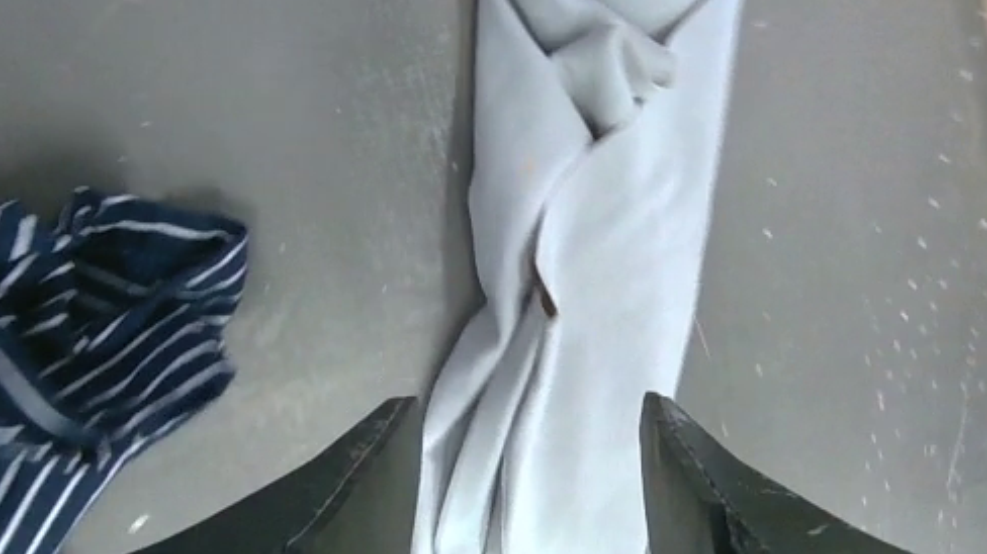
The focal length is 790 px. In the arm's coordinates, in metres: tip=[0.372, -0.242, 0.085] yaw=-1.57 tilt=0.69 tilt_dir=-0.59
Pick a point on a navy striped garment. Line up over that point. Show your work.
Navy striped garment: at (33, 354)
Spot straight below the gripper: (416, 312)
Error right in the image: about -0.085 m
Error up in the image: about 0.013 m (measured in the arm's xy plane; from this camera angle, the point appears below the landing spot)
Image right, in the arm's axes = (cos(yaw), sin(yaw)) = (cos(-1.57), sin(-1.57)) = (0.001, -1.000)
Image up, in the arm's axes = (-sin(yaw), cos(yaw)) = (1.000, 0.001)
Move = error right * image right + error up * image up = -0.085 * (0.001, -1.000) + 0.013 * (1.000, 0.001) = (0.013, 0.085) m
Target = tip + move = (0.372, -0.242) + (0.013, 0.085) = (0.385, -0.157) m
Length of the move = sqrt(0.013^2 + 0.085^2) = 0.086 m
Lined up before moving (within 0.02 m)? 0.086 >= 0.02, so no
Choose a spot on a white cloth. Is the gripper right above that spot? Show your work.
White cloth: at (607, 11)
Spot straight below the gripper: (416, 312)
Error right in the image: about 0.044 m
Error up in the image: about 0.076 m
Image right, in the arm's axes = (cos(yaw), sin(yaw)) = (cos(-1.57), sin(-1.57)) = (0.001, -1.000)
Image up, in the arm's axes = (-sin(yaw), cos(yaw)) = (1.000, 0.001)
Move = error right * image right + error up * image up = 0.044 * (0.001, -1.000) + 0.076 * (1.000, 0.001) = (0.076, -0.044) m
Target = tip + move = (0.372, -0.242) + (0.076, -0.044) = (0.448, -0.286) m
Length of the move = sqrt(0.076^2 + (-0.044)^2) = 0.088 m
Lined up (within 0.02 m)? 0.088 >= 0.02, so no
